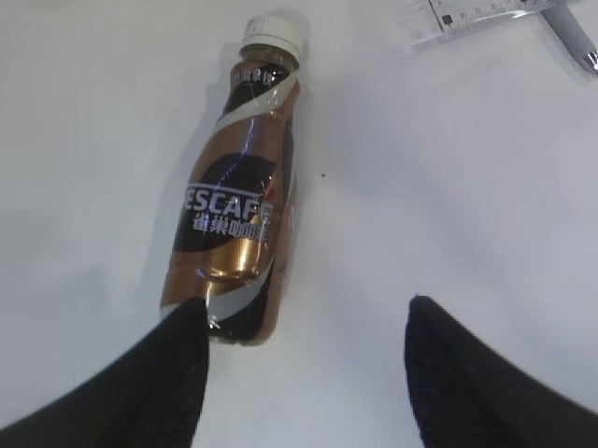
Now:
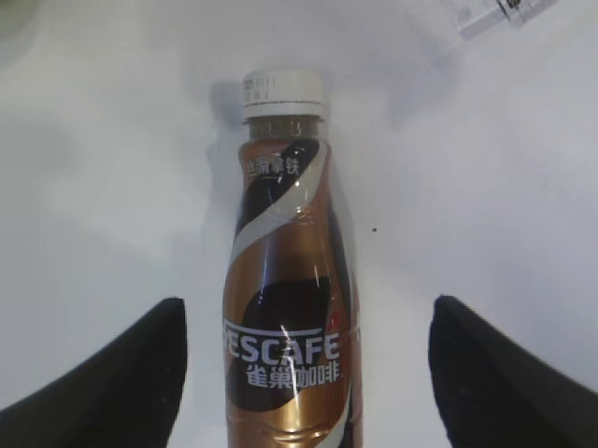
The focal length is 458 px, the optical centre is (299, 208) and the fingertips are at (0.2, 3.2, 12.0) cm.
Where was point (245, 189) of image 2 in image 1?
[229, 95]
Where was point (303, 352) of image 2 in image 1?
[242, 208]
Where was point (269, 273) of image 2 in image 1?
[232, 146]
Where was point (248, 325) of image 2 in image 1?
[205, 181]
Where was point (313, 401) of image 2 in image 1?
[240, 250]
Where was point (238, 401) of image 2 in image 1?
[181, 247]
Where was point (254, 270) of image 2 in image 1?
[222, 143]
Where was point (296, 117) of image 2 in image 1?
[280, 51]
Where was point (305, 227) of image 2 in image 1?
[268, 123]
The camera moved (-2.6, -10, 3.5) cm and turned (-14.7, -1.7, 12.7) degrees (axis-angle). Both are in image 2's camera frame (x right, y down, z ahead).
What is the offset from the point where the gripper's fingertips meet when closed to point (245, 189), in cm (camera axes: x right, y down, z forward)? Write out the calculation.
Match in image 1: (229, 95)
Lens distortion: small
Corrected for the turn = (229, 95) rotated by (14.7, 1.7, -12.7) degrees = (197, -20)
Parallax in y = -20 − 189 = -209 px
Pixels from centre = -20 − 208 = -228 px
Depth = (focal length × move down − pixels from centre × move ahead) ÷ parallax = (458 × (-10) − (-228) × 3.5) ÷ (-209) = (-4580 − (-798)) ÷ (-209) = -3782 ÷ (-209) = 18.1 cm
Right of the camera = (x − centre x) × depth ÷ focal length = (245 − 299) × 18.1 ÷ 458 = -2.1 cm
Down from the camera = (y − centre y) × depth ÷ focal length = (189 − 208) × 18.1 ÷ 458 = -0.8 cm
Offset = (right, down, depth) − fingertips = (-2.1, -0.8, 18.1) − (0.2, 3.2, 12.0) = (-2.3, -4.0, 6.1) cm
Is that point where the fingertips would close? no
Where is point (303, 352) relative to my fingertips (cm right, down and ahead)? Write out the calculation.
Match in image 1: (242, 208)
Lens distortion: small
Corrected for the turn = (242, 208) rotated by (14.7, 1.7, -12.7) degrees = (242, 101)
Parallax in y = 101 − 352 = -251 px
Pixels from centre = 101 − 208 = -107 px
Depth = (focal length × move down − pixels from centre × move ahead) ÷ parallax = (458 × (-10) − (-107) × 3.5) ÷ (-251) = (-4580 − (-374.5)) ÷ (-251) = -4205.5 ÷ (-251) = 16.8 cm
Right of the camera = (x − centre x) × depth ÷ focal length = (303 − 299) × 16.8 ÷ 458 = 0.1 cm
Down from the camera = (y − centre y) × depth ÷ focal length = (352 − 208) × 16.8 ÷ 458 = 5.3 cm
Offset = (right, down, depth) − fingertips = (0.1, 5.3, 16.8) − (0.2, 3.2, 12.0) = (-0.1, 2.1, 4.8) cm
Is that point where the fingertips would close? no
